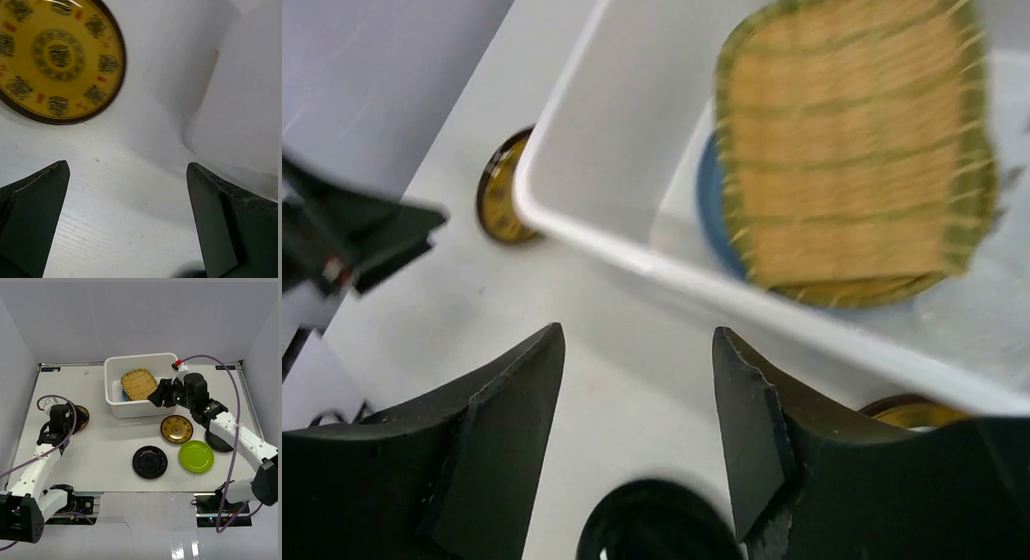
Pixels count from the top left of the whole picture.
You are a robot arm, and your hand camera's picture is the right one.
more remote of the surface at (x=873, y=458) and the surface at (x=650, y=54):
the surface at (x=650, y=54)
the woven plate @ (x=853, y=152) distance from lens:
12.4 inches
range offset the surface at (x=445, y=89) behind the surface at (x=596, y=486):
11.3 inches
